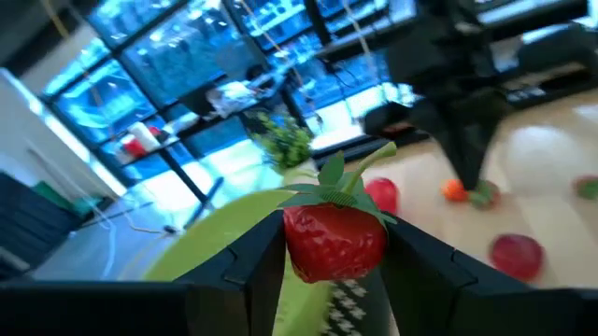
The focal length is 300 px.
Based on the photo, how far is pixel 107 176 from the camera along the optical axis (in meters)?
4.303

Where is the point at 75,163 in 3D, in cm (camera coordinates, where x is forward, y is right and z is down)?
(405.7, -306.9, -10.1)

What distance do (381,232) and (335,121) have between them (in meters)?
2.897

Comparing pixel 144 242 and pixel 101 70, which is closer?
pixel 144 242

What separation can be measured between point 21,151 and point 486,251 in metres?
5.164

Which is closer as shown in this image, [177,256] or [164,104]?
[177,256]

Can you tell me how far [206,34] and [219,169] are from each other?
155.0cm

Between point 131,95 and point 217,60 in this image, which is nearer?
point 217,60

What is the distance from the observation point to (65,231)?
4044 mm

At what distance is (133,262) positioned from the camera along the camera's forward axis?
2754mm

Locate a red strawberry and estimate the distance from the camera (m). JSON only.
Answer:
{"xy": [334, 240], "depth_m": 0.088}

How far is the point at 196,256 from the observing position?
24.5 centimetres

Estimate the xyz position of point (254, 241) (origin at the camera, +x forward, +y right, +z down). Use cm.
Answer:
(7.8, -1.2, 1.8)

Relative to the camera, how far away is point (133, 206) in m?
4.023

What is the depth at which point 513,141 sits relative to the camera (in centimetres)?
47.2

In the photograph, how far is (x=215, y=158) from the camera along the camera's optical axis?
396.1cm

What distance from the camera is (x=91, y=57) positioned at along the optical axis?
3.546 metres

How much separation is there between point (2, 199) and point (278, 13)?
393.8 cm
